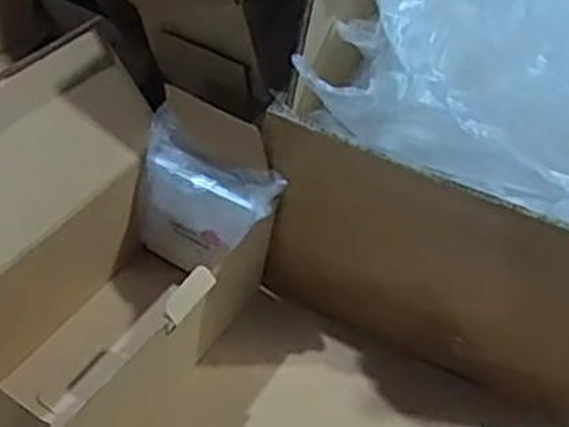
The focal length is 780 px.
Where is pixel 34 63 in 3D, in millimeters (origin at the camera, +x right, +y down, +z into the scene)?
(-153, -92, 458)

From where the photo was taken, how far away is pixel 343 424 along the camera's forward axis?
50.1cm

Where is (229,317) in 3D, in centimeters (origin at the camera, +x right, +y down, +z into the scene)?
(-3.9, 7.1, 53.1)

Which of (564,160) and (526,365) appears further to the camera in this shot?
(526,365)

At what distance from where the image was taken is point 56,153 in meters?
0.455

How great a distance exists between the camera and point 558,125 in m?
0.450

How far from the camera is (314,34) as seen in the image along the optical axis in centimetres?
44.4

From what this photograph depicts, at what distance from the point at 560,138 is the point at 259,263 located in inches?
7.80

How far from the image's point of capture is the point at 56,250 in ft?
1.496

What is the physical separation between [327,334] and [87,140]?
0.211m

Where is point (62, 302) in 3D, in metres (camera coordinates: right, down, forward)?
(-0.146, 0.059, 0.496)

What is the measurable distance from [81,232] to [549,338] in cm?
28.8

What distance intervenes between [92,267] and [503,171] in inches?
10.37

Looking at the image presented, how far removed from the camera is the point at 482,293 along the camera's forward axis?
1.586ft

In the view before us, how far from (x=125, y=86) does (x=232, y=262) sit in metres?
0.138

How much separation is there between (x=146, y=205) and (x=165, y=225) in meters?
0.020

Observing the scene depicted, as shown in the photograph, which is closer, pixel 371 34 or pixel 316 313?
pixel 371 34

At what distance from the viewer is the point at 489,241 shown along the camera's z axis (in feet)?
1.497

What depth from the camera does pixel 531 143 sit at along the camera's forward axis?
45.3 centimetres

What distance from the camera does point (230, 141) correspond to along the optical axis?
1.585 ft
